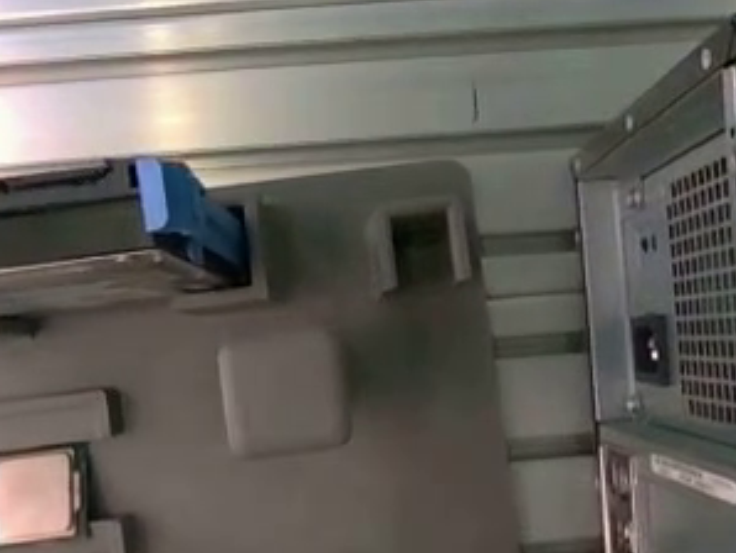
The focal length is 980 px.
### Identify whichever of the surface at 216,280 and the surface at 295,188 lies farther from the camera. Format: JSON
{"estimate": "surface at 295,188"}

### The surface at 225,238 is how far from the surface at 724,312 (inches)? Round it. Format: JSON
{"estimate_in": 6}

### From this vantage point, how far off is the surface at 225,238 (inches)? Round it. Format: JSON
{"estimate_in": 12}

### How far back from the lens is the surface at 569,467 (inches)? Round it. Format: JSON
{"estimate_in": 15}

